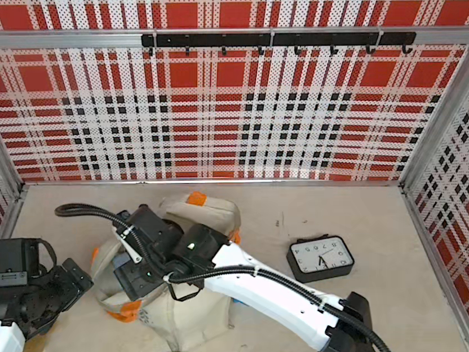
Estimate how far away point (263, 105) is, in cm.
108.4
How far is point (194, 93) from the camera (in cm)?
105.6
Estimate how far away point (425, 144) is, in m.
1.132
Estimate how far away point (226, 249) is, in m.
0.576
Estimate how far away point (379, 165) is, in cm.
122.8
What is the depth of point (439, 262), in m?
1.109
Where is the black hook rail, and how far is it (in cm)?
(296, 39), 88.6 cm
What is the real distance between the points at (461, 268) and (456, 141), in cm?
32.0
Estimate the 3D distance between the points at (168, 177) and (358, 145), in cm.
57.0
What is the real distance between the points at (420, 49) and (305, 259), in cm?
55.5
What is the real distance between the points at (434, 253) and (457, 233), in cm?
9.4
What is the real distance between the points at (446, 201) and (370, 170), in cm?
22.5
